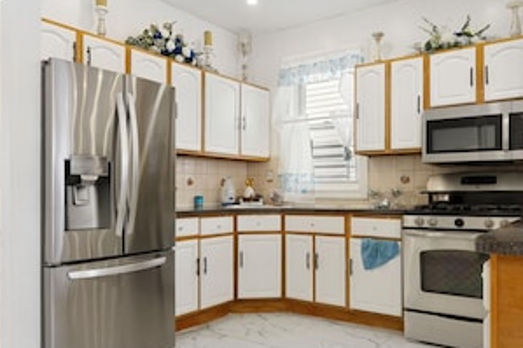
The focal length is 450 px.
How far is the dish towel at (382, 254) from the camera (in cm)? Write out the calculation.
Edges: (360, 253), (399, 253)
Real size ≈ 30.3 cm
Apparent size = 399 - 360 = 39 px
Depth = focal length × real size / apparent size = 450 × 30.3 / 39 = 349.6 cm
